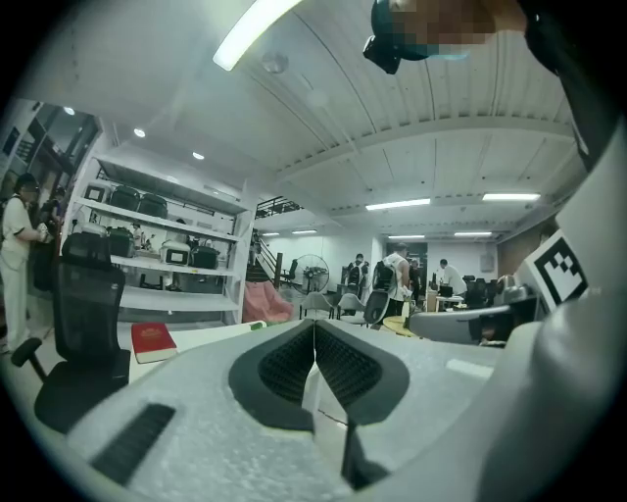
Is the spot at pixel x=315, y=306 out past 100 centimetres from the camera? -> yes
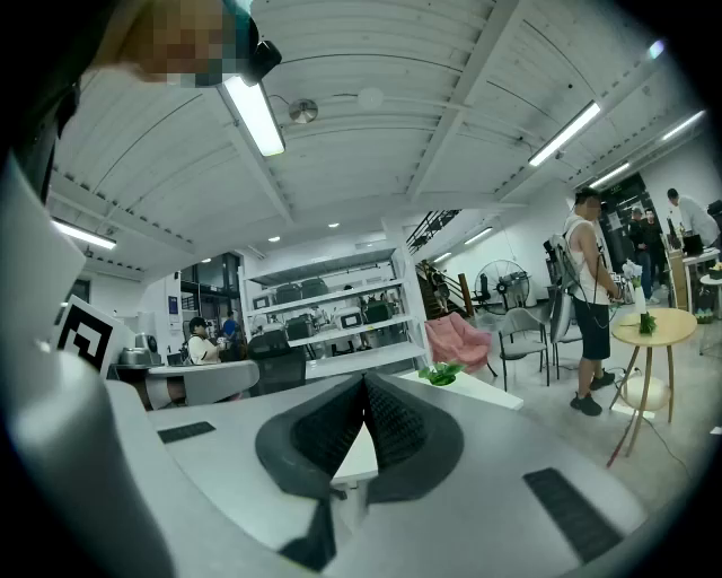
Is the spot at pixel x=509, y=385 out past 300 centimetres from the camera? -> no
